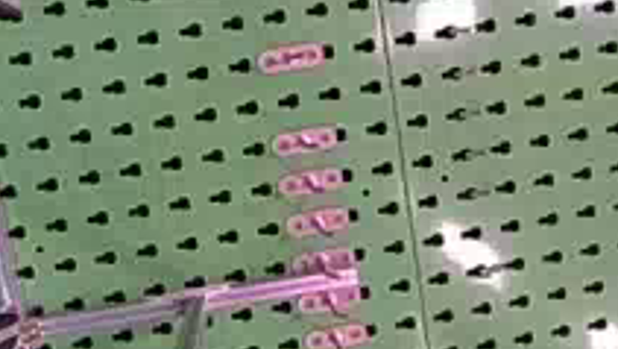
> Find the depth of pixel [224, 98]. (in metres)
0.745 meters.
> From this vantage point, how far off is pixel [473, 13] in metres?
0.759 meters.
> Not the pixel distance, the real one: how far is pixel [270, 168] from pixel [473, 13] in metres?
0.305 meters.
